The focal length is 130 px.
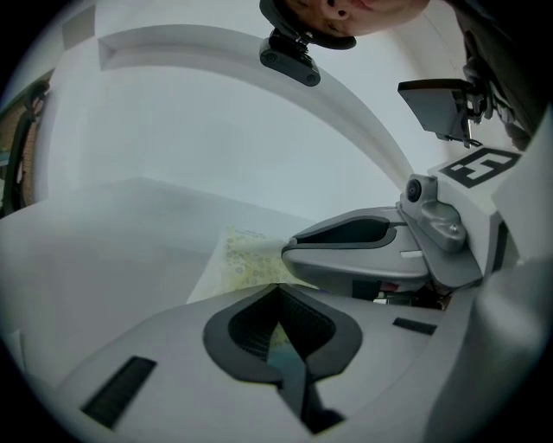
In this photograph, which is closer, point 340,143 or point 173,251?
point 173,251

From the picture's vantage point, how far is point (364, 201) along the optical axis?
3.519 feet

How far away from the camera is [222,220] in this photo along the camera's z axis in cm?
55.1

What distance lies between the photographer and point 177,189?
57.7 centimetres

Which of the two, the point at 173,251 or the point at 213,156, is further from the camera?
the point at 213,156

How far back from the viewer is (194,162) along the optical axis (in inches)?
22.11

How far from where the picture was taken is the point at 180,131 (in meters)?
0.481

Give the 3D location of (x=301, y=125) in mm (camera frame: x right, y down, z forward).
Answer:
(141, -566, 660)

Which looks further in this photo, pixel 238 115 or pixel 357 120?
pixel 357 120

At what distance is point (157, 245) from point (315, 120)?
1.014m

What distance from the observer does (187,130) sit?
49.1 cm

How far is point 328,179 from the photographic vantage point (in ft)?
2.817

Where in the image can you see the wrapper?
(245,259)

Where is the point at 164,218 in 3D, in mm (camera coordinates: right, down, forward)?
(-425, -10, 404)

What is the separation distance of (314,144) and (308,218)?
0.505 meters

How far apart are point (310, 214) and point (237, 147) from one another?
638 mm

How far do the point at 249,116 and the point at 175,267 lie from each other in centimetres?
76.0

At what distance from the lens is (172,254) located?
1.236 feet
